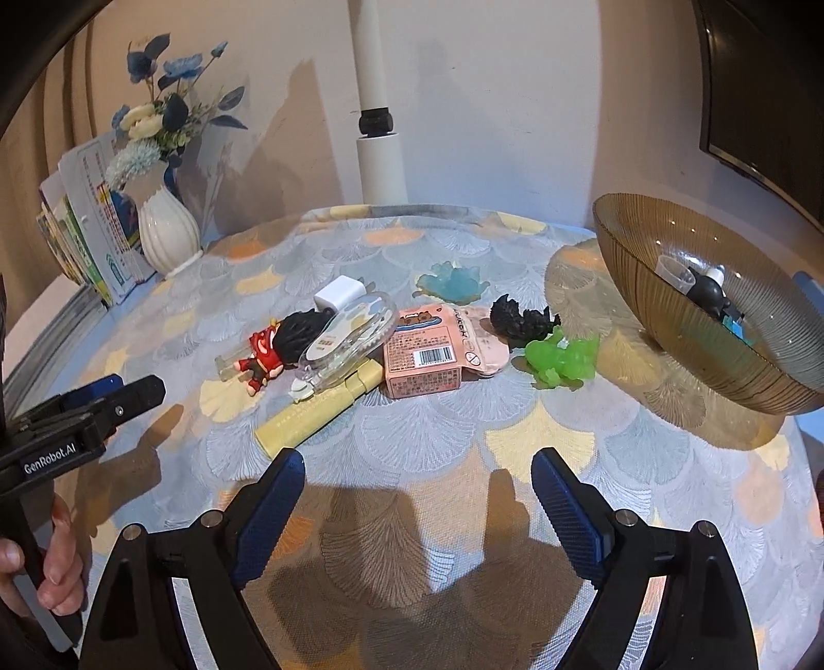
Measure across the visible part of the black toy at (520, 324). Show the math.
Actual size ≈ 3.8 cm
Edges: (489, 315), (551, 334)
Apparent size = sqrt((551 - 489)^2 + (334 - 315)^2) = 65 px
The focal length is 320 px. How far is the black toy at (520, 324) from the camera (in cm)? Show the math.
Depth = focal length * actual size / apparent size = 320 * 3.8 / 65 = 18.7 cm
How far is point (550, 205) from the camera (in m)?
0.34
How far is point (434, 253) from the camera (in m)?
0.26
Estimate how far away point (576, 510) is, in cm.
7.3
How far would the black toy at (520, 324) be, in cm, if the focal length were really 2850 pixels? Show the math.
Depth = focal length * actual size / apparent size = 2850 * 3.8 / 65 = 166.6 cm
